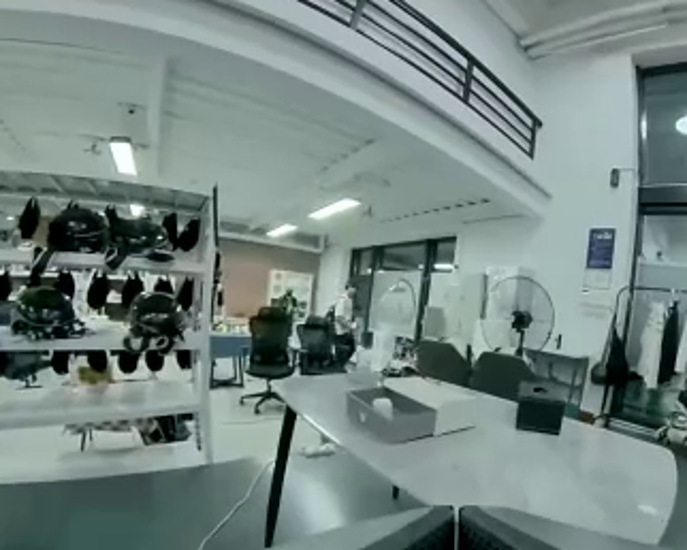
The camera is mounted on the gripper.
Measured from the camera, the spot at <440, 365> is 203 cm away.
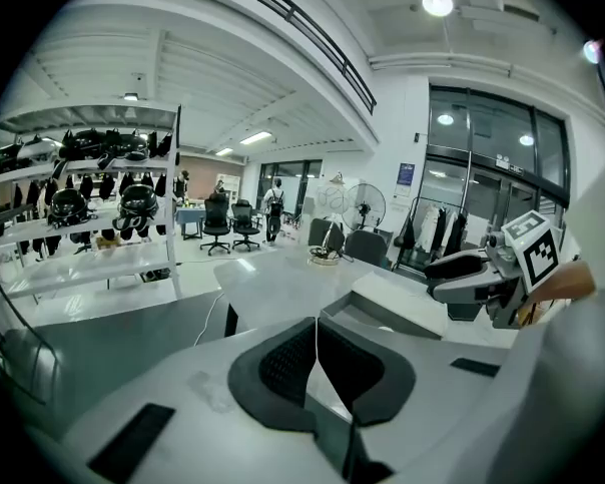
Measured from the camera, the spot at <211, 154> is 464 cm away.
